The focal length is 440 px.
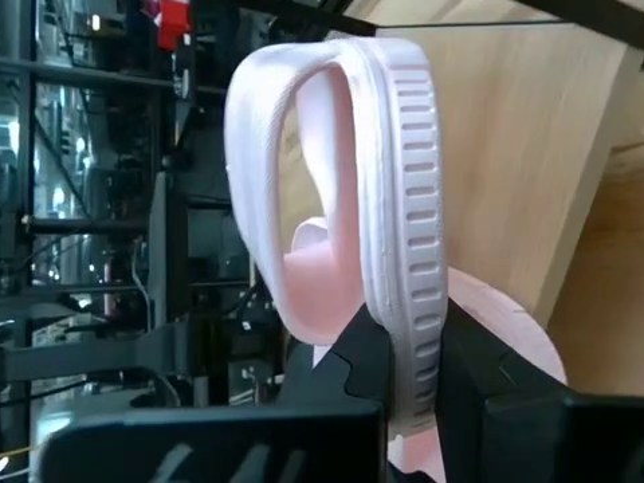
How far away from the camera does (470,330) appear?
82mm

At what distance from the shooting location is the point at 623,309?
0.609ft

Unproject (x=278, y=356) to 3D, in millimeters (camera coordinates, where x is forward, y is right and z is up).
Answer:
(657, -63, -171)

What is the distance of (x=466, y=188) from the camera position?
223 millimetres

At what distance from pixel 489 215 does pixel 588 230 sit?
0.050 m

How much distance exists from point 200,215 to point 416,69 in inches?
144.25

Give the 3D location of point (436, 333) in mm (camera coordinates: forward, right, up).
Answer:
(86, 23, -19)

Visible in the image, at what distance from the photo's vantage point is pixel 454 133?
0.232 metres

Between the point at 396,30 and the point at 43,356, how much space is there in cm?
54.8

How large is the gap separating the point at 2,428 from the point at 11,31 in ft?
8.672

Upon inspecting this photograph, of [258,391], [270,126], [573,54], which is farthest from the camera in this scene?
[258,391]

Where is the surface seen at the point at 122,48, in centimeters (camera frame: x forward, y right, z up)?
(345.2, -149.9, 146.3)

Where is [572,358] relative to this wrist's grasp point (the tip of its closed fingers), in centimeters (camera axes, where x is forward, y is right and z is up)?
(10.2, 10.6, -4.2)

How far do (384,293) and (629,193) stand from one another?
0.164 metres

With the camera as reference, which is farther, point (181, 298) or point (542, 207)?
point (181, 298)

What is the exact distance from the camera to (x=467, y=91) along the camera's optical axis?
0.727 feet

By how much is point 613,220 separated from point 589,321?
0.051m

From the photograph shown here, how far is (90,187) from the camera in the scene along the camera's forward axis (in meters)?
3.375

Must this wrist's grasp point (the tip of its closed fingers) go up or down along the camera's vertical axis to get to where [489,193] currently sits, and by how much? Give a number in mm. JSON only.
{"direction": "up", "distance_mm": 42}

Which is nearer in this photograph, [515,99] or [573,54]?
[573,54]

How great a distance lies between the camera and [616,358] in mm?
189

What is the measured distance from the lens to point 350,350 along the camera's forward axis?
75mm

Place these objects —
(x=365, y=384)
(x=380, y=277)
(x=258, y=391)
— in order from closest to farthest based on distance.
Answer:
(x=365, y=384) < (x=380, y=277) < (x=258, y=391)

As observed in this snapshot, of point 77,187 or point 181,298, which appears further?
point 77,187

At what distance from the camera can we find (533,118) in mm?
181

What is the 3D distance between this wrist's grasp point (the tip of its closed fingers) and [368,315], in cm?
2.1

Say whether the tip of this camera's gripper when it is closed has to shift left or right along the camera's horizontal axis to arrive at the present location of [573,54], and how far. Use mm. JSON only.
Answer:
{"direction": "right", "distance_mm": 78}
